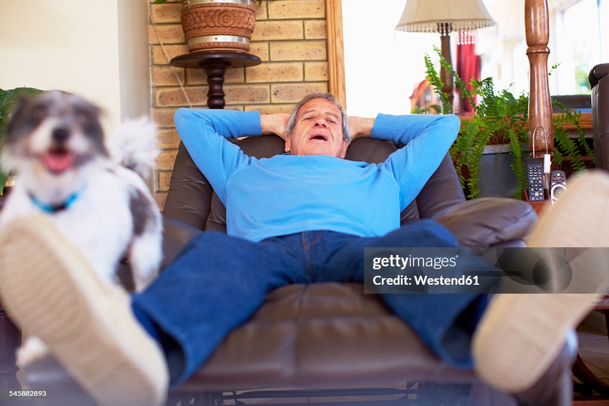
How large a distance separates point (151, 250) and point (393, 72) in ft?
21.4

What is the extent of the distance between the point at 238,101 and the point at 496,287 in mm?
2405

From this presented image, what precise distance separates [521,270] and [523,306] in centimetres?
24

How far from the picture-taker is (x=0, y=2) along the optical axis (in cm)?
269

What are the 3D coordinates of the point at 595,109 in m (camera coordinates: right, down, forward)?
(1.06, -0.34, 2.16)

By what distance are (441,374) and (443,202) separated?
102cm

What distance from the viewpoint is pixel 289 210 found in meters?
1.75

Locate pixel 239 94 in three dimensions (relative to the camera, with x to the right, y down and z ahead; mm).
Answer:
(-356, -601, 3283)

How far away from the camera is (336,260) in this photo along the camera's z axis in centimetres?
152

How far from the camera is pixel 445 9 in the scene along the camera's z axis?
140 inches

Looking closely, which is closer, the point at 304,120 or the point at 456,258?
the point at 456,258

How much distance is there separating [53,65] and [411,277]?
2178 mm

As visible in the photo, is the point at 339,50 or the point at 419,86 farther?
the point at 419,86

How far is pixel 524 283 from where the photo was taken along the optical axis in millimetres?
1043

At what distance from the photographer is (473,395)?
1.13 m

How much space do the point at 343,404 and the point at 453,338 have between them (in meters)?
0.45

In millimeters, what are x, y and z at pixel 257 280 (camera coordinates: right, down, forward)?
(-98, 163, 1251)

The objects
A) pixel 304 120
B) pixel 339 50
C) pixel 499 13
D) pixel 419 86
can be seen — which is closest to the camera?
pixel 304 120

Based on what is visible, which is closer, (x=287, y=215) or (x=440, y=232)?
(x=440, y=232)

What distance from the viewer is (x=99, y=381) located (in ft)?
2.87

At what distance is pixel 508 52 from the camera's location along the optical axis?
7.69m

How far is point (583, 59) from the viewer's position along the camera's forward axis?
5.93 meters

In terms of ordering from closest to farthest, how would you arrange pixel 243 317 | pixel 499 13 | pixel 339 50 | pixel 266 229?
pixel 243 317, pixel 266 229, pixel 339 50, pixel 499 13
